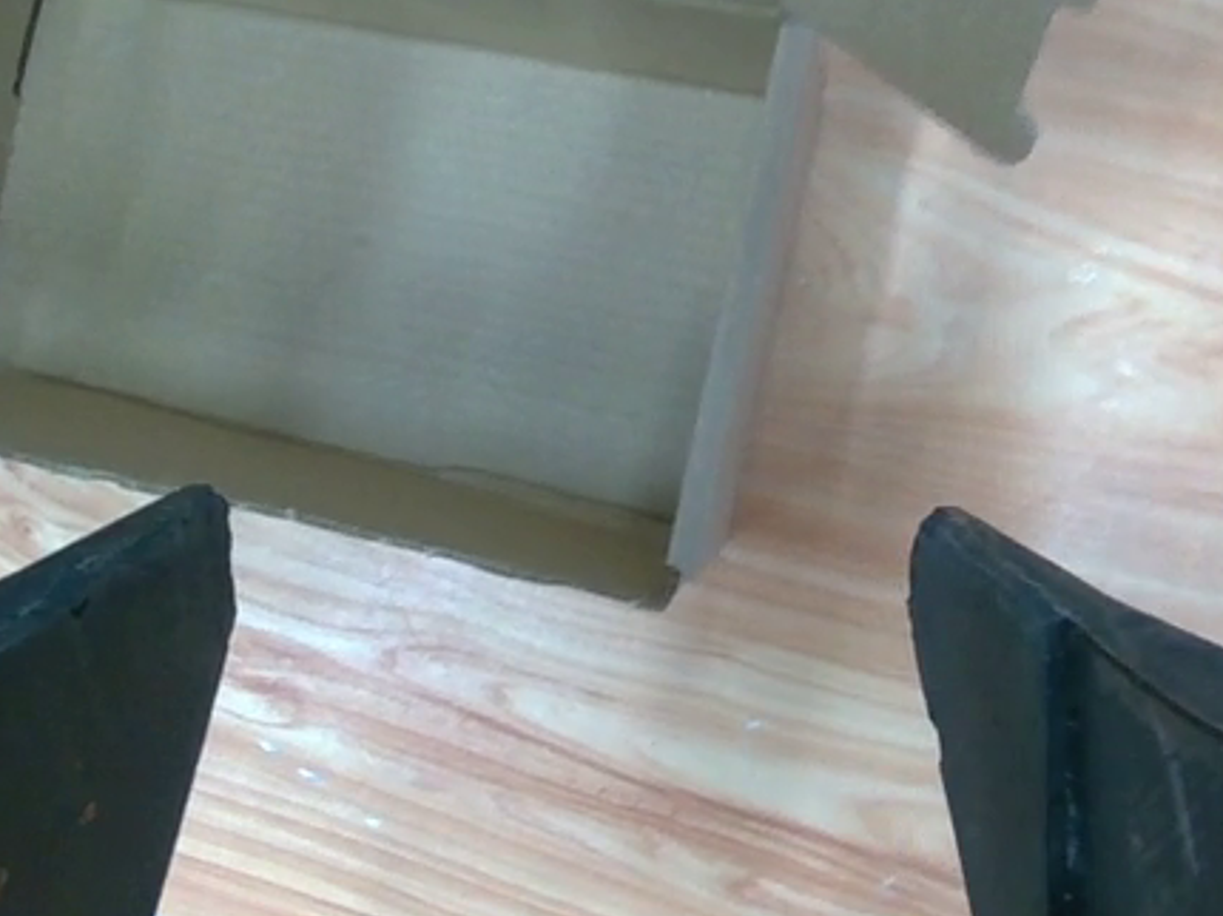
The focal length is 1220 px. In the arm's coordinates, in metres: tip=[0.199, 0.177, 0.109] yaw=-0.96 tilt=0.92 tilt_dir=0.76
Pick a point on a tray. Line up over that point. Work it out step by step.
Tray: pixel (362, 265)
Spot straight below the gripper: (685, 475)
Offset right in the image ≈ -0.068 m
Offset up in the image ≈ 0.044 m
Image right, in the arm's axes = (cos(yaw), sin(yaw)) = (cos(-0.96), sin(-0.96)) = (0.574, -0.819)
Image up, in the arm's axes = (-sin(yaw), cos(yaw)) = (0.819, 0.574)
Move = offset right × image right + offset up × image up = -0.068 × (0.574, -0.819) + 0.044 × (0.819, 0.574) = (-0.003, 0.081) m
Target = tip + move = (0.199, 0.177) + (-0.003, 0.081) = (0.196, 0.258) m
Distance to move = √((-0.003)² + 0.081²) = 0.081 m
Lined up before the move (within 0.02 m)? 0.081 ≥ 0.02, so no
